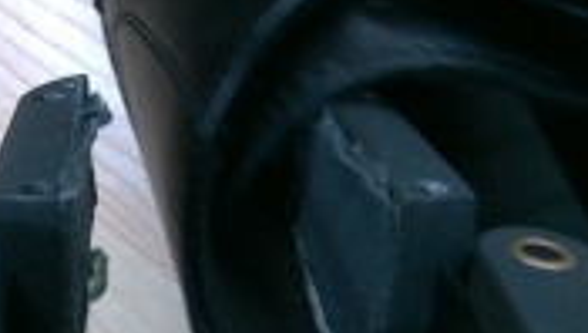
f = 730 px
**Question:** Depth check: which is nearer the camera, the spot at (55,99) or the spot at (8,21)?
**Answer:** spot at (55,99)

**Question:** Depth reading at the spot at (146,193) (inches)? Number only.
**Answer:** 7.8

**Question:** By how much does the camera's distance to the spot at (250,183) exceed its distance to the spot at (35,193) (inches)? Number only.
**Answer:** 0.9

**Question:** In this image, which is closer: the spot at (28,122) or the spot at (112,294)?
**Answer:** spot at (28,122)

